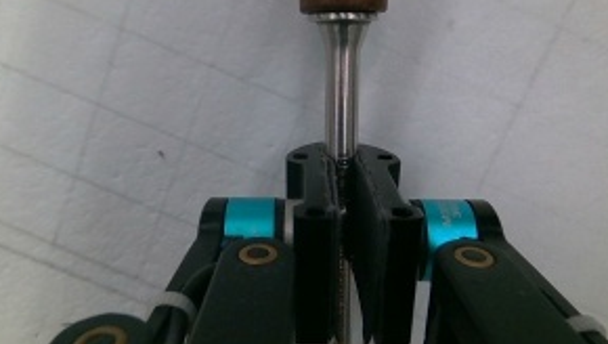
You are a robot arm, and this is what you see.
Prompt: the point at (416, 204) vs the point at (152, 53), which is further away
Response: The point at (152, 53)

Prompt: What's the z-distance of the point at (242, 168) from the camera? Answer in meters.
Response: 0.115 m

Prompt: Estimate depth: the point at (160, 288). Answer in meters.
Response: 0.122 m

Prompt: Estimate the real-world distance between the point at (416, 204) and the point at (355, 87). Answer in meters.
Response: 0.025 m

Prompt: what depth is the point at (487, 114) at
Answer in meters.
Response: 0.111 m

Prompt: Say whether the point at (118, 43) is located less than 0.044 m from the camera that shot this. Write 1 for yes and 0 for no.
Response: 0

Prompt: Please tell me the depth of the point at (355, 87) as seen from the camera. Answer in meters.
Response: 0.087 m

